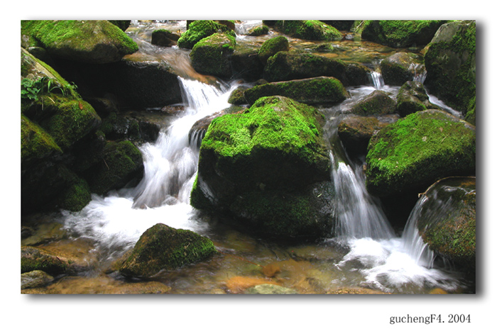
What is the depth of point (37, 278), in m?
3.176
